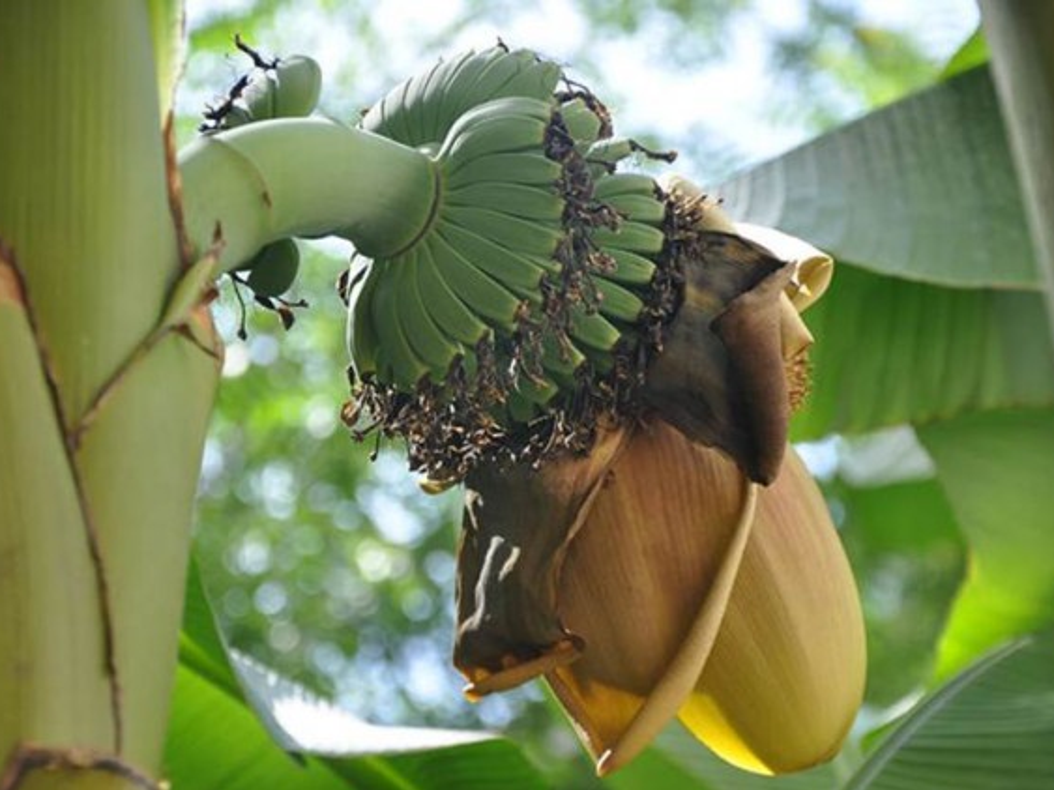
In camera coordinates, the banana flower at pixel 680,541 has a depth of 127.7cm.
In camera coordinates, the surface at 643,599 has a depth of 127.7cm.
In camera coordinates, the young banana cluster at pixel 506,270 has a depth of 121.5cm.
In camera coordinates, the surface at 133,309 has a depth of 98.1cm.
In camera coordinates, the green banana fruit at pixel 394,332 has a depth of 124.9cm.
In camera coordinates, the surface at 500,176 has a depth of 122.3cm.
